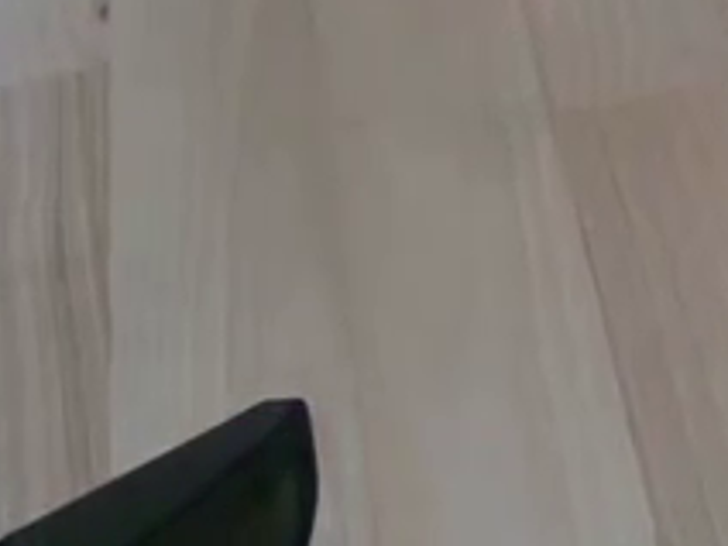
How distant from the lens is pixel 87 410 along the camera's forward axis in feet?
0.757

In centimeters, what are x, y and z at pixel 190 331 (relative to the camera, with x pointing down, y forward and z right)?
(1.1, 23.3, -3.2)

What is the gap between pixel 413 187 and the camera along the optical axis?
0.236 m

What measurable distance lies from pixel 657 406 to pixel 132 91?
141 millimetres

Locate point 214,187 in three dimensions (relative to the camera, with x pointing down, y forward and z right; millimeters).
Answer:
(-18, 249, -30)

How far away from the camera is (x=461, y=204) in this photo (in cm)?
23.0

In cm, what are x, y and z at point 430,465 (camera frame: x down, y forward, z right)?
(3.5, 20.5, 1.3)

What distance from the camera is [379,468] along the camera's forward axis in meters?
0.208

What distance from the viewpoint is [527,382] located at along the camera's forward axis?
20.8 centimetres

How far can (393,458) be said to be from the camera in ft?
0.683

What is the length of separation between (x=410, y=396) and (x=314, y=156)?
0.061m

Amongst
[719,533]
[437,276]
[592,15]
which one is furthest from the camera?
[592,15]

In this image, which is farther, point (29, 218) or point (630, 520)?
point (29, 218)

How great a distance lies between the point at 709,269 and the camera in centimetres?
20.8

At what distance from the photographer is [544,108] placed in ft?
0.776

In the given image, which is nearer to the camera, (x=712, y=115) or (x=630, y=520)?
(x=630, y=520)

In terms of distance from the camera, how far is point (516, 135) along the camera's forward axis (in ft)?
0.770

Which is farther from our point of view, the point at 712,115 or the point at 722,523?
the point at 712,115

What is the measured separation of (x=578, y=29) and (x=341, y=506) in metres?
0.115

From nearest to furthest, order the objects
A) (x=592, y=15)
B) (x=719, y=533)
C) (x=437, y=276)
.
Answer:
(x=719, y=533)
(x=437, y=276)
(x=592, y=15)

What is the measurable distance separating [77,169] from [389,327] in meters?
0.083

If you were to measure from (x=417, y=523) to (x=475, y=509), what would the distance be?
0.034ft

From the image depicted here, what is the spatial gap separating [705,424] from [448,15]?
11.4 cm
